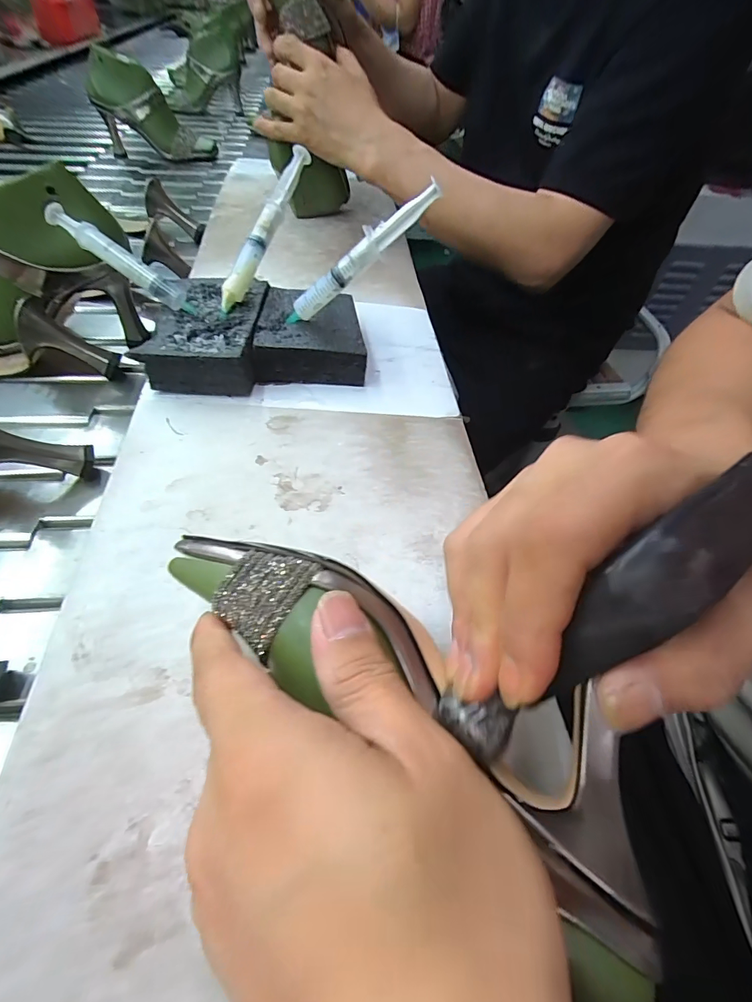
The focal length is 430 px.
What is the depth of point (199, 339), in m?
0.337
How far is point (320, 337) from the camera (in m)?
0.348
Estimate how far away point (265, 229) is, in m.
0.340
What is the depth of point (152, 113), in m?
0.777
